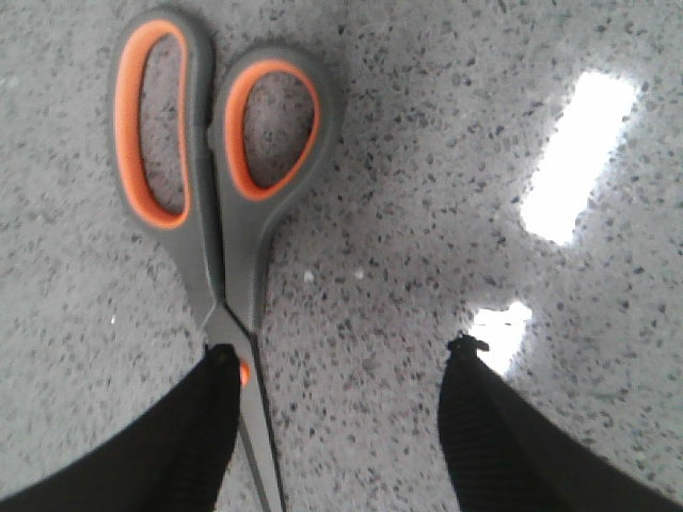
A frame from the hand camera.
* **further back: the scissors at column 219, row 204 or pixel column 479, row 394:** scissors at column 219, row 204
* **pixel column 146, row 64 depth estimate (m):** 0.17
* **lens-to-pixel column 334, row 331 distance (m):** 0.18
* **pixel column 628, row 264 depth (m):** 0.15
